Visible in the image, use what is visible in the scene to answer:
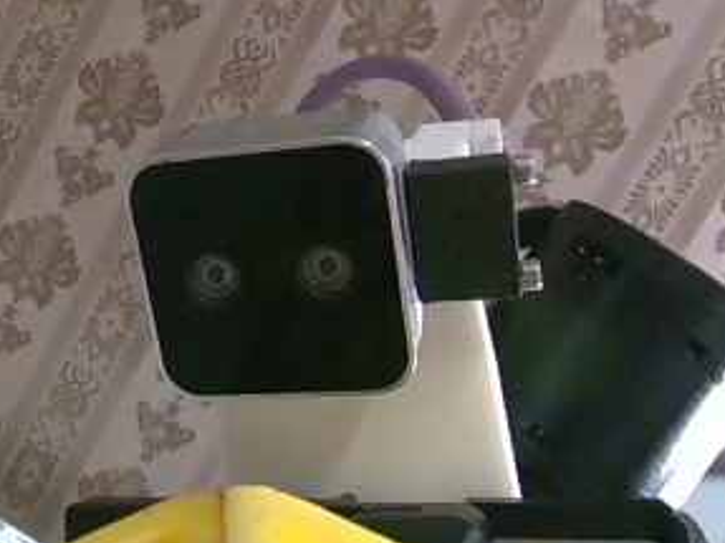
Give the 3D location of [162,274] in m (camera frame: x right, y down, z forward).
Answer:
(-0.032, 0.000, 0.155)

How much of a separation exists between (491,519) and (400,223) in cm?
5.7

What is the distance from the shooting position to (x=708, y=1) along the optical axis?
0.664 meters

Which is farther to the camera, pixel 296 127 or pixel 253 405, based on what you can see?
pixel 253 405

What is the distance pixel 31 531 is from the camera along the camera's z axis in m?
0.728

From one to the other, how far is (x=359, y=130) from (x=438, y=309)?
37 mm

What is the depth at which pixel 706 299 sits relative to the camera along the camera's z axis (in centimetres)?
22.9

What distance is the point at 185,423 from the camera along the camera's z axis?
718mm

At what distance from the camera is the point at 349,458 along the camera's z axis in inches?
7.24

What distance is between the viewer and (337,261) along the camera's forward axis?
15.2cm

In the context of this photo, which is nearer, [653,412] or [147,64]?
[653,412]

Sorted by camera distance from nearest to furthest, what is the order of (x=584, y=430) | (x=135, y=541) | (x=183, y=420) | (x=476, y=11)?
(x=135, y=541)
(x=584, y=430)
(x=476, y=11)
(x=183, y=420)

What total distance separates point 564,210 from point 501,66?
1.469ft

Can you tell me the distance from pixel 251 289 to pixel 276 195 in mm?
16

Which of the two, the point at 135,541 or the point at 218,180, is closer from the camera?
the point at 135,541

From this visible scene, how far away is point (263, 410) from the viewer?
183 mm

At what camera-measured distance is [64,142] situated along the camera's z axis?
27.07 inches

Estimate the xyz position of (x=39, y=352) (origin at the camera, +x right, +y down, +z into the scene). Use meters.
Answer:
(-0.240, 0.061, 0.713)

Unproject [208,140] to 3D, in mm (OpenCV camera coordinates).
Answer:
(-25, -21, 154)

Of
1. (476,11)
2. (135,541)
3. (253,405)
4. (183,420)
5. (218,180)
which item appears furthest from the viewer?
(183,420)

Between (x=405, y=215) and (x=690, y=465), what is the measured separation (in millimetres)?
129

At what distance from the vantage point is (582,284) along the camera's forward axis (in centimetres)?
23.5

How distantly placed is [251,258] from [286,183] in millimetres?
14
